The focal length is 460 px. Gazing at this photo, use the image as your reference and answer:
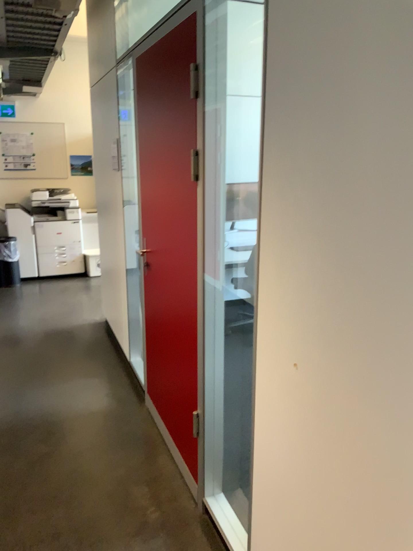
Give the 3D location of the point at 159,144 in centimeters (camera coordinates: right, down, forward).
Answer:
(-23, -62, 229)

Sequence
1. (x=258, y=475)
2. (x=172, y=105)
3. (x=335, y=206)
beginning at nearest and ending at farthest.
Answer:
1. (x=335, y=206)
2. (x=258, y=475)
3. (x=172, y=105)

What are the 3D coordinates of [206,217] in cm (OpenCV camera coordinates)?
(0, -21, 181)

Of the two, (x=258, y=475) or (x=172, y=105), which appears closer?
(x=258, y=475)

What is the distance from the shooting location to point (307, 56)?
106 cm

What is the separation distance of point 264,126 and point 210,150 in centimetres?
43

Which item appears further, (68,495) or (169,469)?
(169,469)

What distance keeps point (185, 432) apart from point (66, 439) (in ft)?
2.50

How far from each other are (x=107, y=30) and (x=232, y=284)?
2139 mm

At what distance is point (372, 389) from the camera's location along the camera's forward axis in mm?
957

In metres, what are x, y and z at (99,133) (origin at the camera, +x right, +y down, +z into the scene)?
(-0.76, -0.97, 3.27)

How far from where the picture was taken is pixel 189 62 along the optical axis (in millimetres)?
1826

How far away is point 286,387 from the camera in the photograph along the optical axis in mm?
1310

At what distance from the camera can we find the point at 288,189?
1197 mm

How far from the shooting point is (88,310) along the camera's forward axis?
472cm

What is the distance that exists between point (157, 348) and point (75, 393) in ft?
2.65

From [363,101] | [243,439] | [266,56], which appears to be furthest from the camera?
[243,439]

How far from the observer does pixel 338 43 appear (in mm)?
963

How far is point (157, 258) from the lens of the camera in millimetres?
2502

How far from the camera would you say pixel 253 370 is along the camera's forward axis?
4.85 ft

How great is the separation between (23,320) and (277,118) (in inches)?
150

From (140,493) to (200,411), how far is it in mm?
577

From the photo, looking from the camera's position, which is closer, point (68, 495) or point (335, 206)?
point (335, 206)
